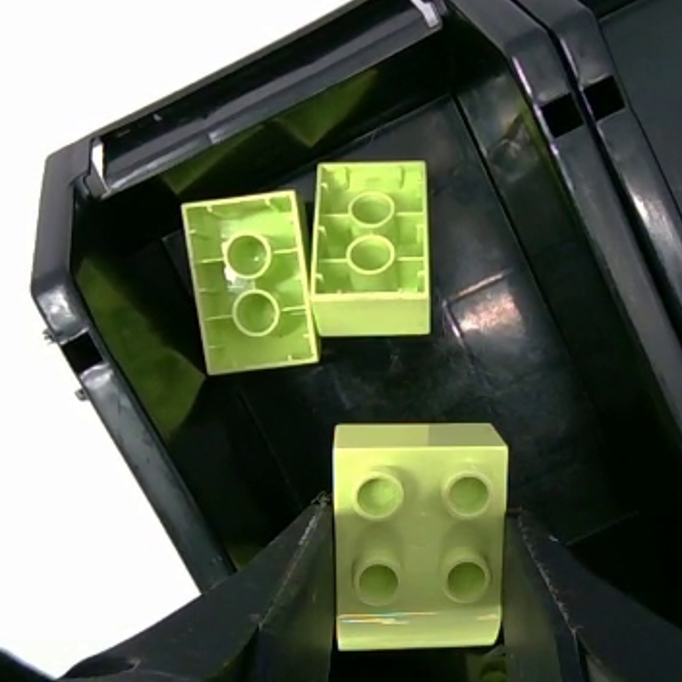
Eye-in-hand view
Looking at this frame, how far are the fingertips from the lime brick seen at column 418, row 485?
1.0cm
